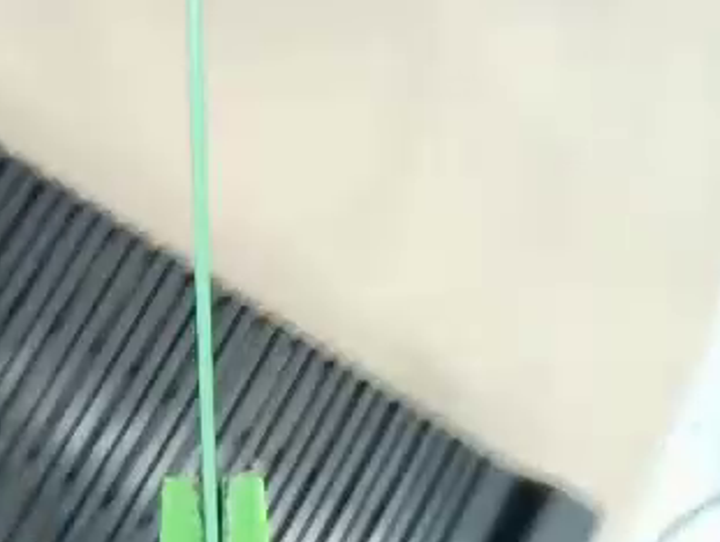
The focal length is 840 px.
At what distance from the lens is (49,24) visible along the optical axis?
31.1 centimetres

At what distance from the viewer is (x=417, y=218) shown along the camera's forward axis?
0.361m

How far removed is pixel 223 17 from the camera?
337 millimetres

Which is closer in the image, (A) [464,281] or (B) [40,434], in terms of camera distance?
(B) [40,434]

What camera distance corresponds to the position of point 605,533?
1.259 feet

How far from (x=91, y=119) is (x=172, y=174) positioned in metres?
0.039

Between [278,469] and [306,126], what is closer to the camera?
[278,469]

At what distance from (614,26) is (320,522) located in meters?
0.287

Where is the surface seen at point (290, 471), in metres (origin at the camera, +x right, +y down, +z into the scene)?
(-0.025, 0.074, 0.305)

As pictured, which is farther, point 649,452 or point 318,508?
point 649,452

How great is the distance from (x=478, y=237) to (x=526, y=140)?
0.055m

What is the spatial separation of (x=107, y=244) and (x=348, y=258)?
10.2 centimetres

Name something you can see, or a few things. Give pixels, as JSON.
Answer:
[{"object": "PCB", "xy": [197, 172]}]

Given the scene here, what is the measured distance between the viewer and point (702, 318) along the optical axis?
0.418 m

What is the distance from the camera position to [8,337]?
27.3 cm

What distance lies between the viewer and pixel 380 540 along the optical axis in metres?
0.313

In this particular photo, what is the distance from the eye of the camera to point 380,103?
14.16 inches

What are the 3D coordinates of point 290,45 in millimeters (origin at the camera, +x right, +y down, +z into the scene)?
(-28, -96, 347)
